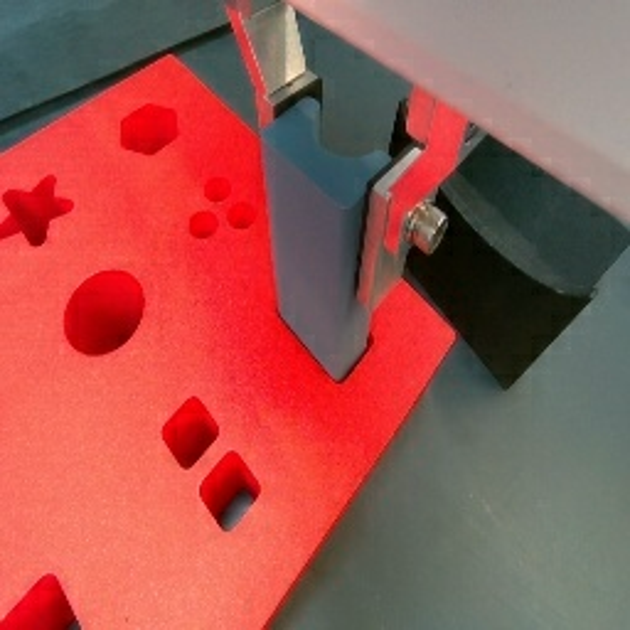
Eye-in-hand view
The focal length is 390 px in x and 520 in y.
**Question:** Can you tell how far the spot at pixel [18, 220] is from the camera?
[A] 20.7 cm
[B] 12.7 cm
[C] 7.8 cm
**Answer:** A

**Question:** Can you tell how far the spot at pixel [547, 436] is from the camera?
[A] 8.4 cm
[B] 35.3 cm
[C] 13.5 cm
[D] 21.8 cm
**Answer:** D

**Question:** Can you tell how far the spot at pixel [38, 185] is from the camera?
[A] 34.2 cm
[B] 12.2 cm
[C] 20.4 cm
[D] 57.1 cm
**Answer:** C

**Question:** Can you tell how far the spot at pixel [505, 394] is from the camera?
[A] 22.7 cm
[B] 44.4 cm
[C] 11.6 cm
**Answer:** A

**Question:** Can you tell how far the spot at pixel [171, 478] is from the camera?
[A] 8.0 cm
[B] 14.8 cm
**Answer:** B

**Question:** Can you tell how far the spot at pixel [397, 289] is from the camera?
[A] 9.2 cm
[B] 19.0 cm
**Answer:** B

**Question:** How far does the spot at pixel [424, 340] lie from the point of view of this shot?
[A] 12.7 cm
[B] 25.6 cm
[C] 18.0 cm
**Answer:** C

